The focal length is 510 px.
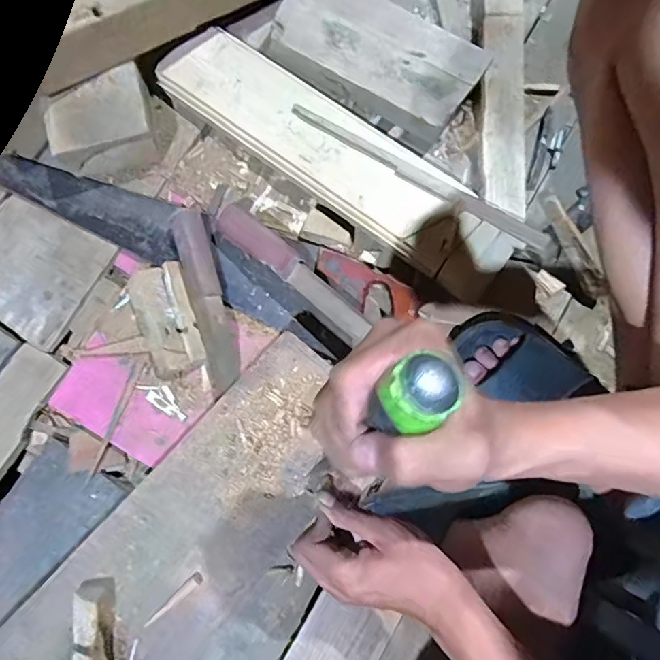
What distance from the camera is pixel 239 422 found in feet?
1.61

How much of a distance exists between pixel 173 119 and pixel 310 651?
0.64 m

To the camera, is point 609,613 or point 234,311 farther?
point 234,311

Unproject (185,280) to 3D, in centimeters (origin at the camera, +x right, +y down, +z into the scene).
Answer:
(-16.7, -5.7, 58.3)

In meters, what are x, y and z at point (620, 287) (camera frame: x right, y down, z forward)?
(0.219, -0.032, 0.382)

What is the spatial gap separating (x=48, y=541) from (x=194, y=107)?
52.9cm

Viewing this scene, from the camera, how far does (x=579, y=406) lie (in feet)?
0.86

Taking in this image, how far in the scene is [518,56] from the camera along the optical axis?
64.3 centimetres

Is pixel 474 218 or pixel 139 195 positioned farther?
pixel 139 195

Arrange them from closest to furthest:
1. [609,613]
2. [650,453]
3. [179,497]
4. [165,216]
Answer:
[650,453]
[609,613]
[179,497]
[165,216]

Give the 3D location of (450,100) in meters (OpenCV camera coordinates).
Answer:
(0.138, -0.264, 0.581)

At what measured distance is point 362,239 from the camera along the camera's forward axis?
1.984 feet

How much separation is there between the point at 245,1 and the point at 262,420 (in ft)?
1.61

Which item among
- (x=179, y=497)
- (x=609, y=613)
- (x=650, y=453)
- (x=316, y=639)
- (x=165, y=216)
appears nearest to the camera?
(x=650, y=453)

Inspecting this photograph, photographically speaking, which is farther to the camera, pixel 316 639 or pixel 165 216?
pixel 165 216

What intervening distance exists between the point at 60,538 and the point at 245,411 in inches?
10.57

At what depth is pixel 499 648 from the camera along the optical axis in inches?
13.50

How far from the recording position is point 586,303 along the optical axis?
59.4 cm

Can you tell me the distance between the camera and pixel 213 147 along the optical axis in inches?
24.80

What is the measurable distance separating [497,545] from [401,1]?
2.210 feet

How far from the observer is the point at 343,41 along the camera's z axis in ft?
1.96

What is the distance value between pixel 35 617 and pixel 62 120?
49.6 cm

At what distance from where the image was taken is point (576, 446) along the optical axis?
0.826 ft
